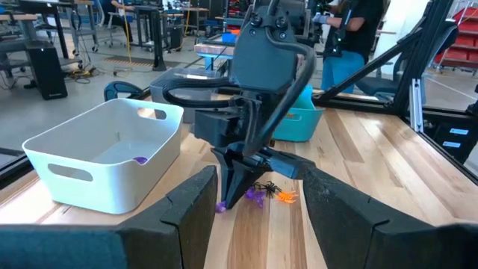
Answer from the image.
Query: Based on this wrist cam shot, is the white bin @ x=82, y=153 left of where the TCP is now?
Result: Yep.
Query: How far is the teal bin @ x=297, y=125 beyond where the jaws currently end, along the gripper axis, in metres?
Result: Moving straight along its axis, the tool tip reaches the level of the teal bin @ x=297, y=125 after 0.367 metres.
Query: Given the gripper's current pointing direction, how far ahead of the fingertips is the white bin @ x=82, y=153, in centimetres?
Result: Along where the gripper points, the separation between its tips and the white bin @ x=82, y=153 is 24.3 centimetres.
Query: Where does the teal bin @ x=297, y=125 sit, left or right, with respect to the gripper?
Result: To line up with the teal bin @ x=297, y=125, the gripper must shift right.
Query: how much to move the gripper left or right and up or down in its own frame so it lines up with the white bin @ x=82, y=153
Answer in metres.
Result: The sideways and vertical offset from the gripper's axis to the white bin @ x=82, y=153 is 0.256 metres left and 0.096 metres down.
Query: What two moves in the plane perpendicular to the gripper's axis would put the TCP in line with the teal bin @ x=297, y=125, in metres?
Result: To center the teal bin @ x=297, y=125 on the tool axis, the gripper moves 0.102 metres right and 0.089 metres down.
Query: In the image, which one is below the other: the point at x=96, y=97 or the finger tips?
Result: In the image, the finger tips are below the point at x=96, y=97.
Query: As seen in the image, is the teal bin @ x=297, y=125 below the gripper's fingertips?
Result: Nope.
